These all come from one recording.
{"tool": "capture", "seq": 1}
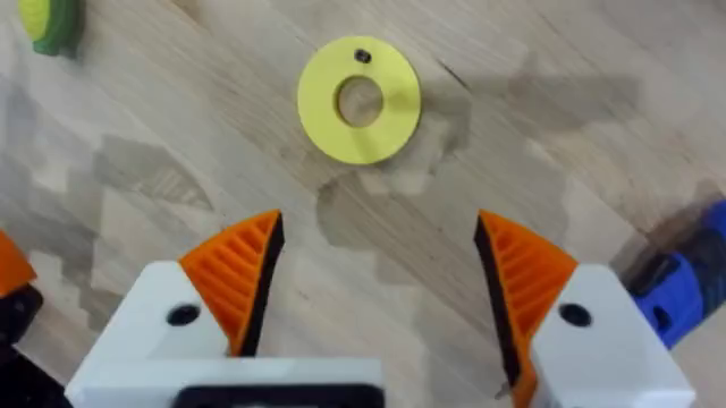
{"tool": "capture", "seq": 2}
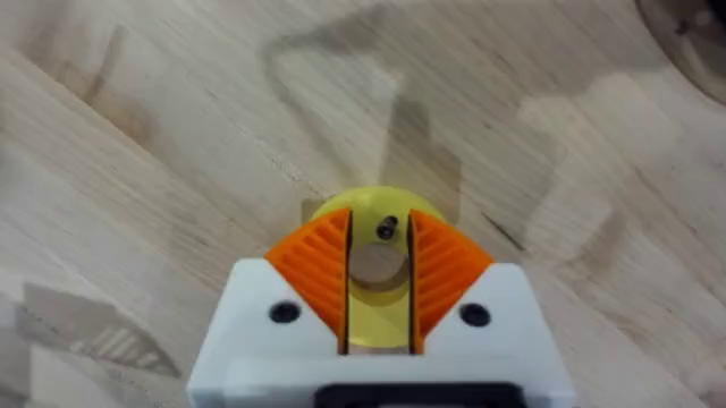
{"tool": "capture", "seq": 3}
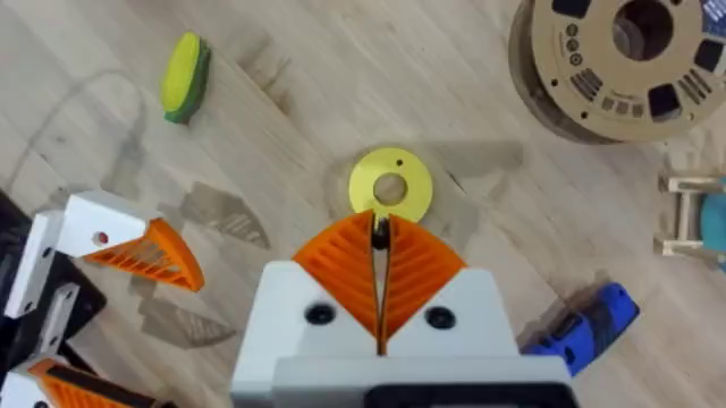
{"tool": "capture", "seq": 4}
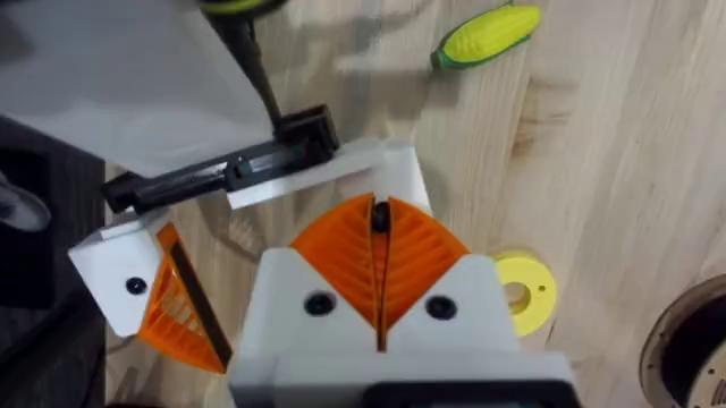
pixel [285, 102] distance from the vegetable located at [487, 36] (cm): 17.4
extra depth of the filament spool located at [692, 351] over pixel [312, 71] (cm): 6.1
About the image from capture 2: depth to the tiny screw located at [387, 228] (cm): 21.1
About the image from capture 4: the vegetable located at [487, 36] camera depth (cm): 32.6
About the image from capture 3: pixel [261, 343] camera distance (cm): 13.0
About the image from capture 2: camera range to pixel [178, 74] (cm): 20.8
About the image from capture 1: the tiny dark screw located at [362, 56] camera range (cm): 28.1
